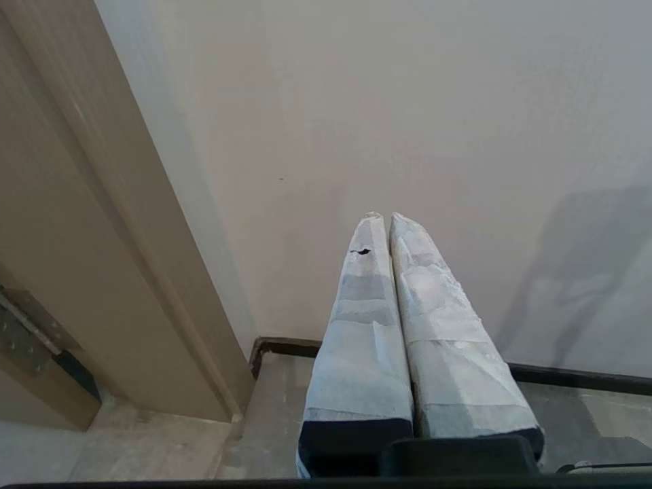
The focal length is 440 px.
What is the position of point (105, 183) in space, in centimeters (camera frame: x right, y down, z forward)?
(-20.2, -5.6, 41.8)

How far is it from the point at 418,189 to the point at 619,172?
0.731 ft

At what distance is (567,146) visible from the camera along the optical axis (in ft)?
1.52

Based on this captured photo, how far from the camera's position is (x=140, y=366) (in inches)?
27.09

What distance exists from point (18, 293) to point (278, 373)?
0.45m

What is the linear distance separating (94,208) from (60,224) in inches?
2.36

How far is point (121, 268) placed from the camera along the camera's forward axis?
496mm

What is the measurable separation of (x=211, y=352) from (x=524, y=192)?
0.48 m

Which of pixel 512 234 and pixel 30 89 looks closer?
pixel 30 89

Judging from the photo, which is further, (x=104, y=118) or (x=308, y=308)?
(x=308, y=308)

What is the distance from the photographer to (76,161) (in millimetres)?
392

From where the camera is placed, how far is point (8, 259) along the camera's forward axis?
0.53 metres

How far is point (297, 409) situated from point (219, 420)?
0.463ft

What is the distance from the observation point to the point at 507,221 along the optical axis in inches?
21.94

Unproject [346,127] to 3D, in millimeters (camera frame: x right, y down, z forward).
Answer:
(24, -132, 503)

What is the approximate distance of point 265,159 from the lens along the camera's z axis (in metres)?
0.56

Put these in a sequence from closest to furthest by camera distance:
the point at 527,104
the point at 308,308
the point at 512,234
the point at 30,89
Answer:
the point at 30,89
the point at 527,104
the point at 512,234
the point at 308,308

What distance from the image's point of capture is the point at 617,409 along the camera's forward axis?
30.20 inches

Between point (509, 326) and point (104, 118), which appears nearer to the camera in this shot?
point (104, 118)

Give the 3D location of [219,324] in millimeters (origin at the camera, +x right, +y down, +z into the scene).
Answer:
(-159, 121, 673)

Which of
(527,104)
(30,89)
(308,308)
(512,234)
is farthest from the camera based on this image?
(308,308)

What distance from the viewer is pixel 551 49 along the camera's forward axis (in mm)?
399

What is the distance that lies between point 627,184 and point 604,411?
49.5cm
